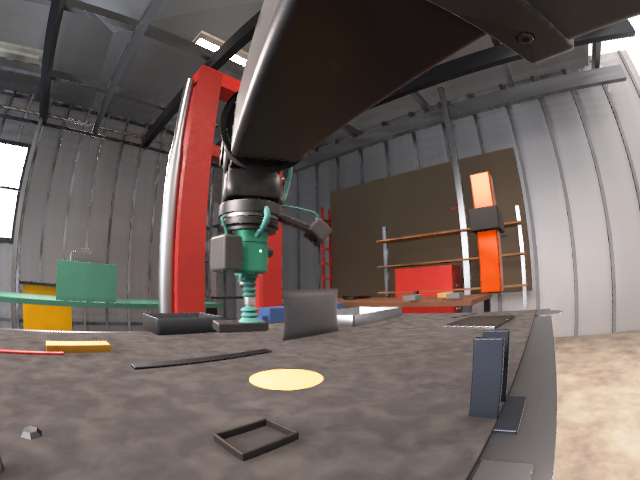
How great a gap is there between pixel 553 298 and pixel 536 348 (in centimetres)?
459.0

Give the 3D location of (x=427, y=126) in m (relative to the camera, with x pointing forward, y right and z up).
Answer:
(5.313, 2.046, 2.160)

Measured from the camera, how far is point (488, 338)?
1.054 ft

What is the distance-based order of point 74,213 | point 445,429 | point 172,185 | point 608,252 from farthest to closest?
1. point 74,213
2. point 608,252
3. point 172,185
4. point 445,429

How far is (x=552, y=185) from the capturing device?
3994 millimetres

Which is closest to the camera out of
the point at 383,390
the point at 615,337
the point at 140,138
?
the point at 383,390

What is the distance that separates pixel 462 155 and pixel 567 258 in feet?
8.739

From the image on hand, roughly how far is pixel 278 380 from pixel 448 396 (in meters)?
0.307

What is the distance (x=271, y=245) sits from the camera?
312.4 cm

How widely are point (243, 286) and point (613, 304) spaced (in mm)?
5411

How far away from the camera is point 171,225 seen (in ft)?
7.865

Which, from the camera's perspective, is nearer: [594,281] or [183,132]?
[183,132]

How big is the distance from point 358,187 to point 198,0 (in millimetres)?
4749

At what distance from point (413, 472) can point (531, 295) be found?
17.014 ft

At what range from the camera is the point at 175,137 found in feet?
8.278

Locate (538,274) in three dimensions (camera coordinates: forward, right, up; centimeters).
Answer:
(402.3, 350.1, -55.3)

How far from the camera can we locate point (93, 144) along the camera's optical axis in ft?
15.955

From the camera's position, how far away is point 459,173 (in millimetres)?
4532

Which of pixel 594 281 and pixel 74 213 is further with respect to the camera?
pixel 74 213

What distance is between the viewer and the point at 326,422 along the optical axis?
348 millimetres

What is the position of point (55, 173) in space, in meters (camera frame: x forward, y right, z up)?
(4.240, -5.082, 1.278)

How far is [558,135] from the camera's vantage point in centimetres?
390.8

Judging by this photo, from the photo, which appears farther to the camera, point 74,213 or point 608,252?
point 74,213
